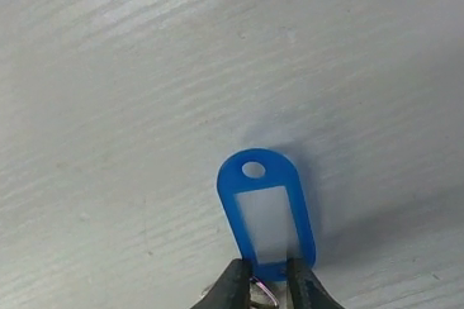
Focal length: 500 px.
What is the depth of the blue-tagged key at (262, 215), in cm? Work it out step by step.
Physical size ≈ 2.3 cm
Endpoints: (230, 227), (304, 200)
Size in pixels = √((304 - 230)² + (227 - 200)²) = 79 px
Distance = focal length · physical size / size in pixels = 500 · 2.3 / 79 = 14.6 cm
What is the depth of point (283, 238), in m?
0.146
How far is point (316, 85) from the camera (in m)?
0.132
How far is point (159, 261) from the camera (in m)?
0.160
